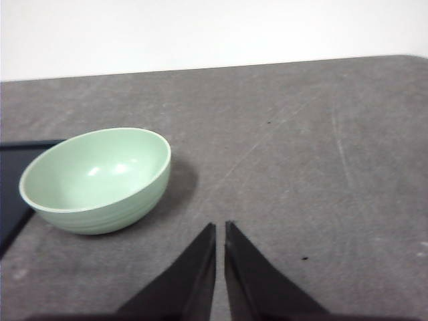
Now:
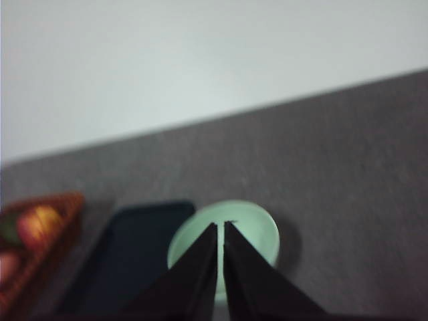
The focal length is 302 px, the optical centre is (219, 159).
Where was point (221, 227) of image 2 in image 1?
[106, 157]
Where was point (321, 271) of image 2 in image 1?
[214, 205]
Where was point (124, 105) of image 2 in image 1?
[14, 40]
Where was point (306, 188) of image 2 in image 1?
[211, 136]
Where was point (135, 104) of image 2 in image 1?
[27, 42]
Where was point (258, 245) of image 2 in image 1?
[147, 179]
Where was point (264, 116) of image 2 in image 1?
[179, 77]
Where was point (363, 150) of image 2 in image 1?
[271, 110]
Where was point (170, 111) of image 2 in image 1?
[72, 58]
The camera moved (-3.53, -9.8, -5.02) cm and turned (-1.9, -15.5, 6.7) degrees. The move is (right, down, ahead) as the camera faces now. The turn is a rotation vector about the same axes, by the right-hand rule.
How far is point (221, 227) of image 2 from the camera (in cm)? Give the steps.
Same point in image 1: (106, 157)
Lens distortion: small
With the camera's turn undone = (106, 157) rotated by (1.9, 15.5, -6.7) degrees = (192, 155)
Disparity in y = 155 − 227 = -72 px
Pixels from centre = 155 − 159 = -4 px
Depth = (focal length × move down − pixels from centre × move ahead) ÷ disparity = (302 × (-9.8) − (-4) × (-5.02)) ÷ (-72) = (-2959.6 − 20.08) ÷ (-72) = -2979.68 ÷ (-72) = 41.4 cm
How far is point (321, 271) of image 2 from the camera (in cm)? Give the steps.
Same point in image 1: (214, 205)
Lens distortion: small
With the camera's turn undone = (214, 205) rotated by (1.9, 15.5, -6.7) degrees = (302, 192)
Disparity in y = 192 − 271 = -79 px
Pixels from centre = 192 − 159 = 33 px
Depth = (focal length × move down − pixels from centre × move ahead) ÷ disparity = (302 × (-9.8) − 33 × (-5.02)) ÷ (-79) = (-2959.6 − (-165.66)) ÷ (-79) = -2793.94 ÷ (-79) = 35.4 cm
